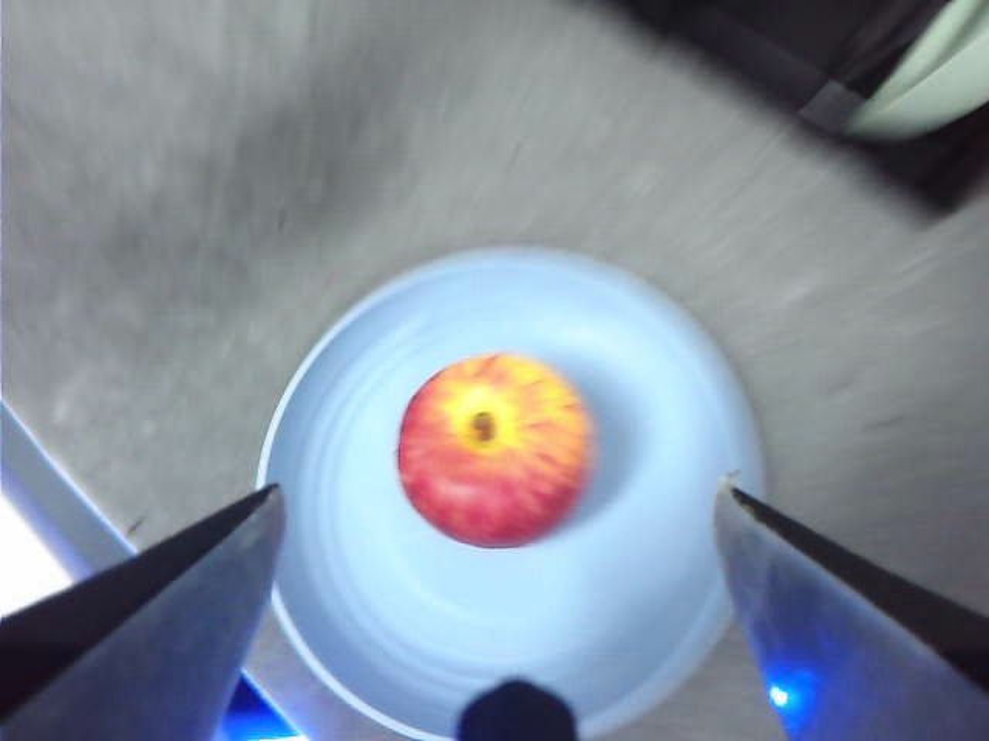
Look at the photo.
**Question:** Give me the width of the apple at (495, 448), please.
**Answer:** 2.8 inches

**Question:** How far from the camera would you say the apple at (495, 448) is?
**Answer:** 9.4 inches

